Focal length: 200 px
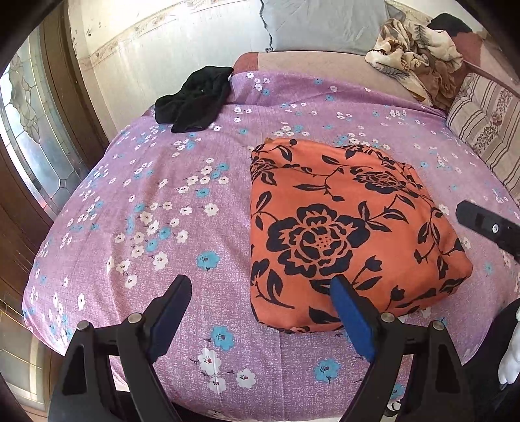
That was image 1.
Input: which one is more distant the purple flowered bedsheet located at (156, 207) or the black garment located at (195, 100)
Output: The black garment.
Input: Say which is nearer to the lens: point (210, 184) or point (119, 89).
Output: Point (210, 184).
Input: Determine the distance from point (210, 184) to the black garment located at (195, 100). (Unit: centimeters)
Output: 38.7 cm.
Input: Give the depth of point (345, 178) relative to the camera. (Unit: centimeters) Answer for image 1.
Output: 21.6 cm.
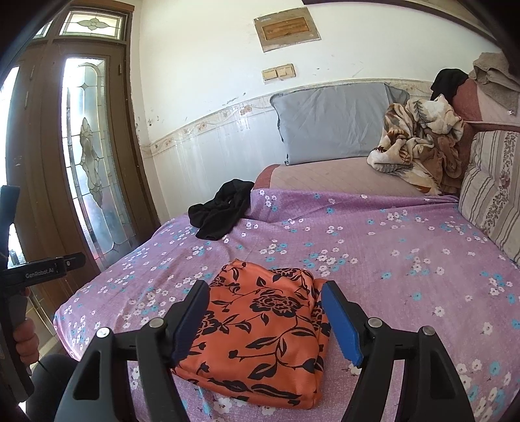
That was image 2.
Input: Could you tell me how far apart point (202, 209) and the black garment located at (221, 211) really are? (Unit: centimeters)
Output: 8.9 cm.
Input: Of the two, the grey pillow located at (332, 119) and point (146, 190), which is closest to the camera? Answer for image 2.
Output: The grey pillow located at (332, 119).
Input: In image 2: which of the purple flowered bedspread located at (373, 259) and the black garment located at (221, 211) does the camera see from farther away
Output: The black garment.
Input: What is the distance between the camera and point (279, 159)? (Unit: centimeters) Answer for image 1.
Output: 27.9 cm.
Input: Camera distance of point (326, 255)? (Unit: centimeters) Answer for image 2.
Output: 47.4 cm.
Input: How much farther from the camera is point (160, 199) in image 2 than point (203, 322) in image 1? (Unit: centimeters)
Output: 117.4 cm.
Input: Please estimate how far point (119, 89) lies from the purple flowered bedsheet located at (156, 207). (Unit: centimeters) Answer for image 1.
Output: 105.0 cm.
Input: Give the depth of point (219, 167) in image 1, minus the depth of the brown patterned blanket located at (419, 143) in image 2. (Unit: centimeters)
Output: -18.1 cm.
